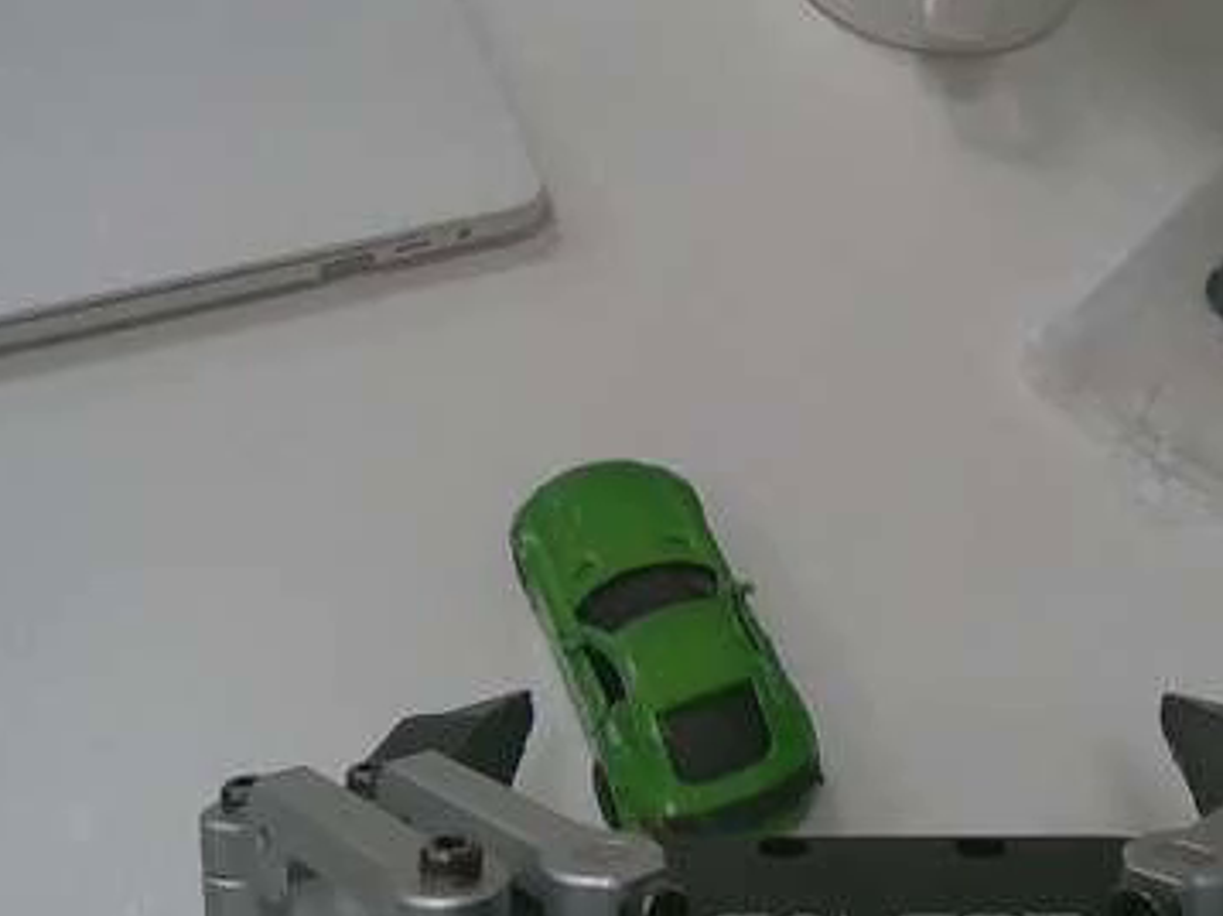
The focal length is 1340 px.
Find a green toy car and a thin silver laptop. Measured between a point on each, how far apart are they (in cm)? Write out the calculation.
Green toy car: pixel (698, 726), depth ≈ 22.9 cm
Thin silver laptop: pixel (90, 35), depth ≈ 32.8 cm
Offset in the image plane ≈ 21.5 cm
Depth offset = 32.8 - 22.9 = 9.9 cm
Distance = √(offset in the image plane² + depth offset²) = √(21.5² + 9.9²) = 23.7 cm
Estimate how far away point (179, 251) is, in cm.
29.2
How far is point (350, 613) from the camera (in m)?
0.258
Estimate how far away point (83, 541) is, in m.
0.259
